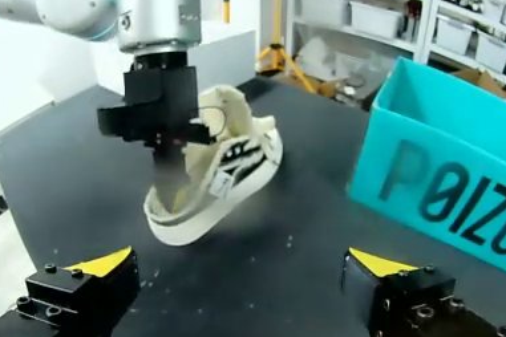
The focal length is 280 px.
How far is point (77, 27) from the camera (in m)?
0.266
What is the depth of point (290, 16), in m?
2.279
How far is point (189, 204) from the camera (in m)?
0.334
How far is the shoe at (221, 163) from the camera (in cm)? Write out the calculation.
Physical span ≈ 20.1 cm
Opposite edges: (178, 244), (250, 110)
Span in pixels = √((250 − 178)² + (244 − 110)²) = 152 px
Depth = focal length × physical span ÷ span in pixels = 280 × 20.1 ÷ 152 = 37.0 cm
